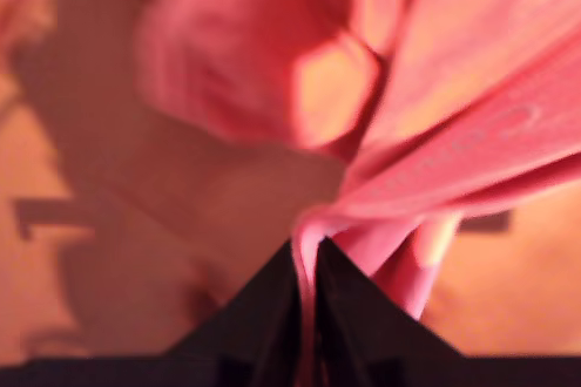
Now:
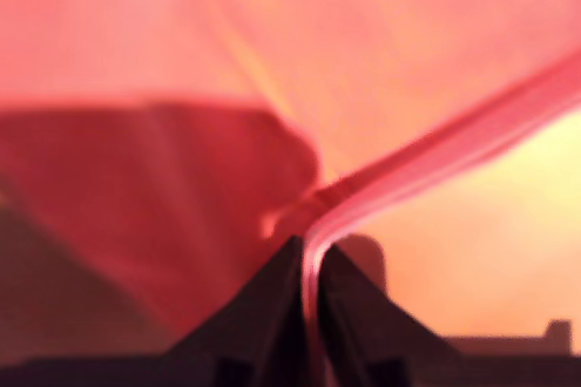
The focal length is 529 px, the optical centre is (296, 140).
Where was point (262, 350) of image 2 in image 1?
on the gripper
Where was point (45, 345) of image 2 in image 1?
[144, 235]
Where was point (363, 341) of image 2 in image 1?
on the gripper
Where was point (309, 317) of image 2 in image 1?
on the gripper
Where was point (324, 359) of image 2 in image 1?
on the gripper
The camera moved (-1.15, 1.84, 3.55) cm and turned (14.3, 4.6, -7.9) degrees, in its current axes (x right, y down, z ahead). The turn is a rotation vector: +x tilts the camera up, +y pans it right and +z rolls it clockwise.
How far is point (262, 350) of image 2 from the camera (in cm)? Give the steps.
Same point in image 1: it moves with the camera, so can't triangulate
Depth ≈ 8.1 cm
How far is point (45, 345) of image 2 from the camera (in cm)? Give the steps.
Same point in image 1: (144, 235)
Lens distortion: small
Without the rotation = (144, 235) rotated by (-14.3, -4.6, 7.9) degrees = (60, 357)
Disparity in x = 60 − 45 = 15 px
Pixels from centre = 60 − 296 = -236 px
Depth = (focal length × move right − pixels from centre × move ahead) ÷ disparity = (529 × (-1.15) − (-236) × 3.55) ÷ 15 = (-608.35 − (-837.8)) ÷ 15 = 229.45 ÷ 15 = 15.3 cm
